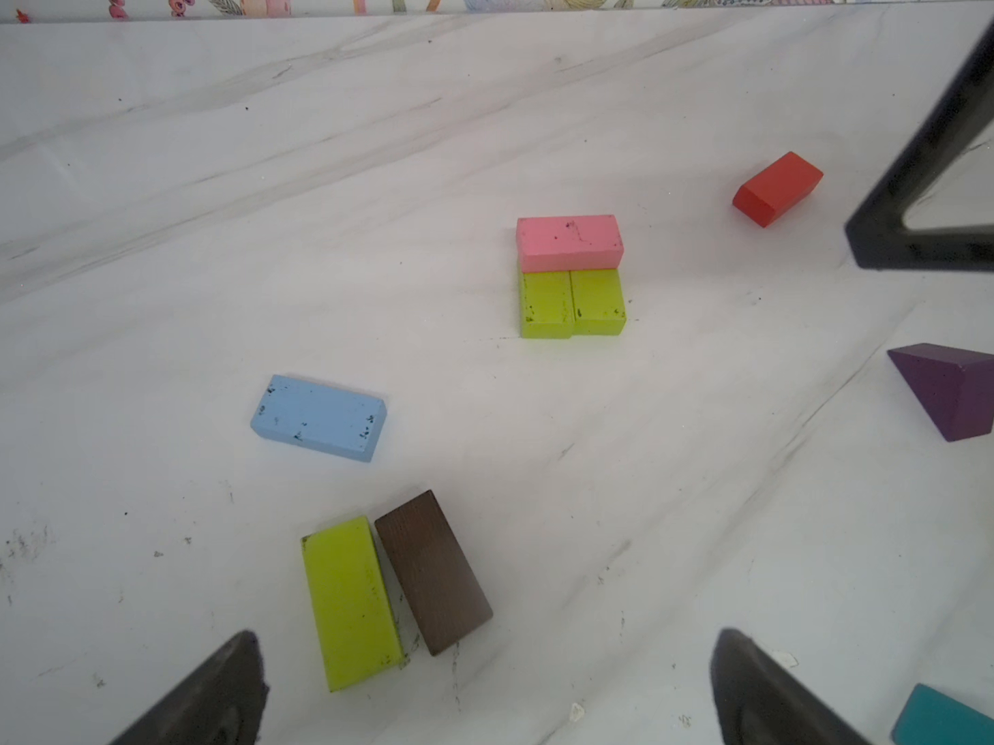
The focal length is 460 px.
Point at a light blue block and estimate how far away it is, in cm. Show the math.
Position in the image: (311, 416)
Edges: (260, 403), (379, 432)
Span in pixels = sqrt((379 - 260)^2 + (432 - 403)^2) = 122 px
Actual span: about 6.4 cm
Distance = focal length * actual span / span in pixels = 460 * 6.4 / 122 = 24.1 cm
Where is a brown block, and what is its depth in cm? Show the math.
Position in the image: (438, 583)
Edges: (402, 587), (464, 556)
Span in pixels = sqrt((464 - 402)^2 + (587 - 556)^2) = 69 px
Actual span: about 2.9 cm
Distance = focal length * actual span / span in pixels = 460 * 2.9 / 69 = 19.3 cm
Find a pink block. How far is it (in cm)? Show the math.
Position in the image: (561, 242)
Edges: (517, 245), (621, 241)
Span in pixels = sqrt((621 - 517)^2 + (245 - 241)^2) = 104 px
Actual span: about 6.2 cm
Distance = focal length * actual span / span in pixels = 460 * 6.2 / 104 = 27.4 cm
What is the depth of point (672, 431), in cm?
25.2
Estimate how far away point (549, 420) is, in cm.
25.2
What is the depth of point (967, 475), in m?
0.247
